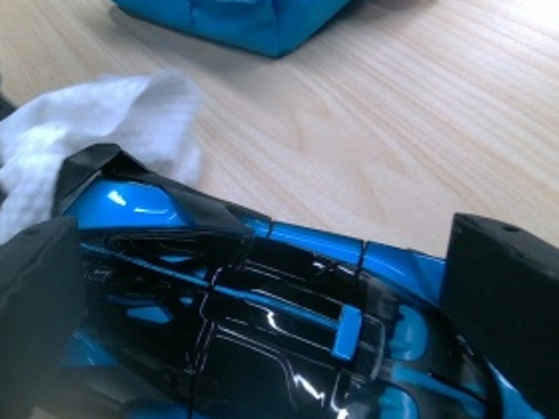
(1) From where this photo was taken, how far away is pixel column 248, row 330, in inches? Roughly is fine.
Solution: 3 in.
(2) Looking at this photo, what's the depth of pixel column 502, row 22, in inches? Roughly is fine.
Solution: 9 in.
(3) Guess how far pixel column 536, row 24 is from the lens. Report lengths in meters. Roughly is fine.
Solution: 0.22 m.
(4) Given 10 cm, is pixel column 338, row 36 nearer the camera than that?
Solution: No.
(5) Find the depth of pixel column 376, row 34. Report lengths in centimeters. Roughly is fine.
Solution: 22 cm.
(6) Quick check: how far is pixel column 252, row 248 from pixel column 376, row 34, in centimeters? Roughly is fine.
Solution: 16 cm.
